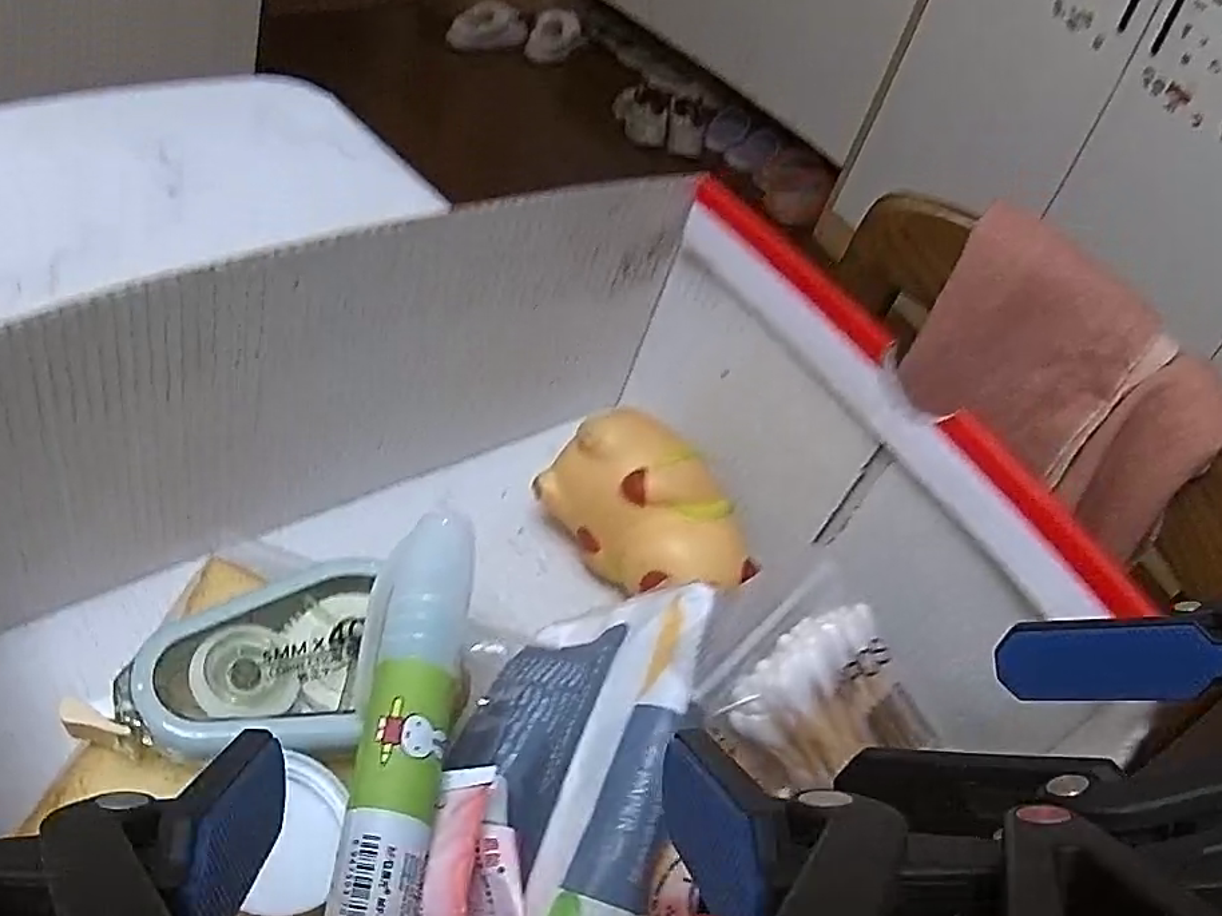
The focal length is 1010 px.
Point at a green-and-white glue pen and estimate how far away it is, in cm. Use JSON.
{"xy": [407, 716], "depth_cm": 21.4}
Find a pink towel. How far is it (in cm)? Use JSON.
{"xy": [1031, 341], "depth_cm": 51.6}
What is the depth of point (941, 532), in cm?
27.1
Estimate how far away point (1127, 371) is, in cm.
47.7
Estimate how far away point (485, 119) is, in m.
2.083
